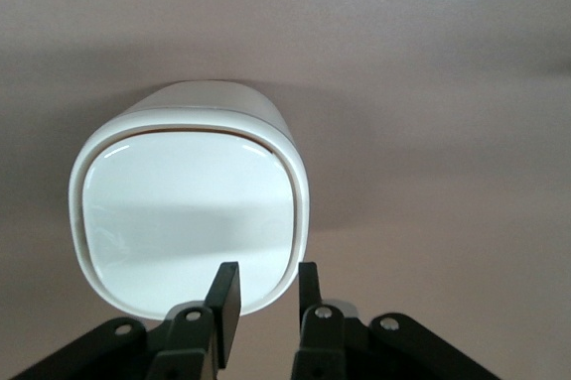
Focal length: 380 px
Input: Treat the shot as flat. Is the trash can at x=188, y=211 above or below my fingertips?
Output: above
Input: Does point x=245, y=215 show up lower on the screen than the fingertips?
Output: no
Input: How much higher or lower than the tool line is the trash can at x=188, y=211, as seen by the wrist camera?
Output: 9 mm up
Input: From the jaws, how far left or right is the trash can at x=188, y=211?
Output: 49 mm left
